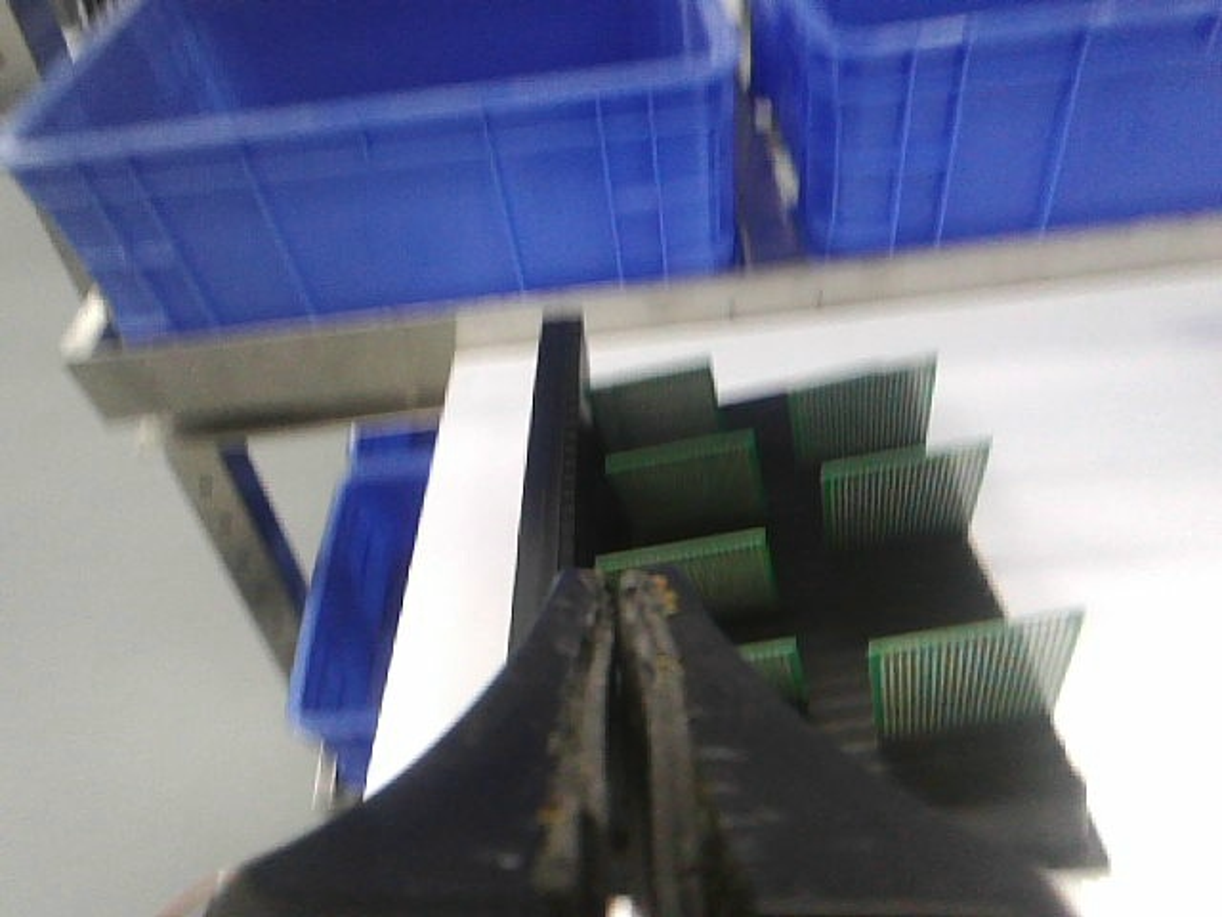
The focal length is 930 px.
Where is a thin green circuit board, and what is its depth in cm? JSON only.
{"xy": [948, 679], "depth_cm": 30.0}
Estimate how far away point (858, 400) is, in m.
0.407
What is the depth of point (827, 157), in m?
0.568
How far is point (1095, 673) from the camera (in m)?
0.375
